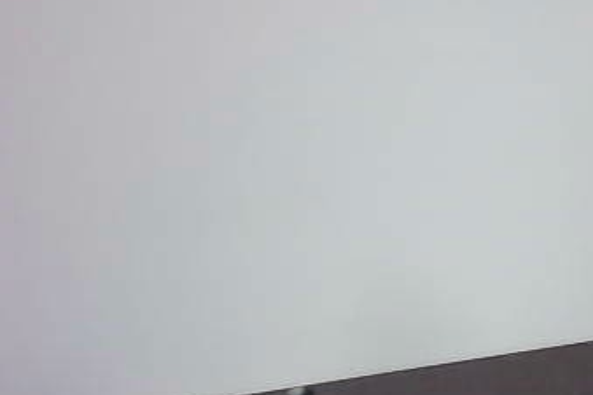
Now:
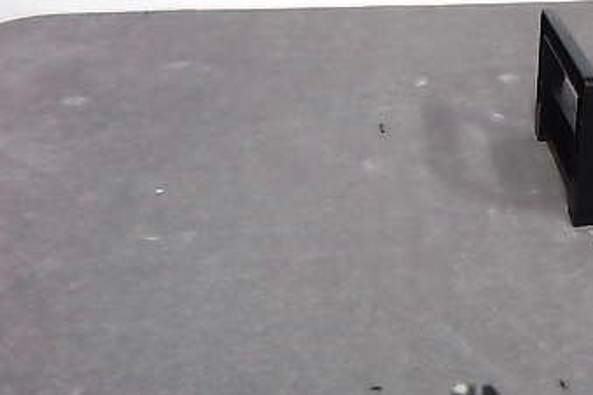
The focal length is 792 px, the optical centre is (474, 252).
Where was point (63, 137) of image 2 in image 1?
out of view
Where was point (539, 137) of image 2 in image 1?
out of view
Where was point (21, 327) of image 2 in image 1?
out of view
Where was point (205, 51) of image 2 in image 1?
out of view
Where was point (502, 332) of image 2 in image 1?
out of view
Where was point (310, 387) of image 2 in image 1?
out of view
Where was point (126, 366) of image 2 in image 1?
out of view
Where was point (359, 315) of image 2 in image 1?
out of view
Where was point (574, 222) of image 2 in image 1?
out of view
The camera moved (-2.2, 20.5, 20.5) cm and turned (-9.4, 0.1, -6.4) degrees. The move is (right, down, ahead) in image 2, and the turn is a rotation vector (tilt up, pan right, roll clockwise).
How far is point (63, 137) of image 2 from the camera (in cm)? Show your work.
Match in image 1: out of view, so can't triangulate
Estimated depth: about 49.9 cm
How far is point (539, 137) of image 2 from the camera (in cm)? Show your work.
Match in image 1: out of view, so can't triangulate
Estimated depth: about 49.6 cm
